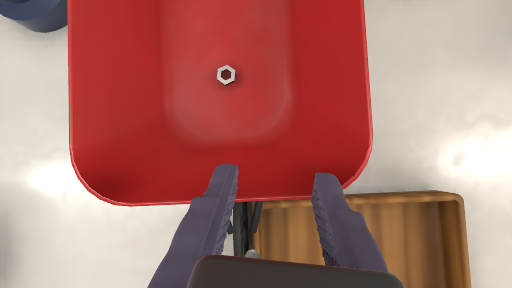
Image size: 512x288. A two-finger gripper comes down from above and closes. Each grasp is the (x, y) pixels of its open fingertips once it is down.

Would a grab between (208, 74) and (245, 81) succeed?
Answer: Yes

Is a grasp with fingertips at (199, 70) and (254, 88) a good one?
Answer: Yes

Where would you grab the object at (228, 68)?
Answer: [[207, 86], [247, 68]]

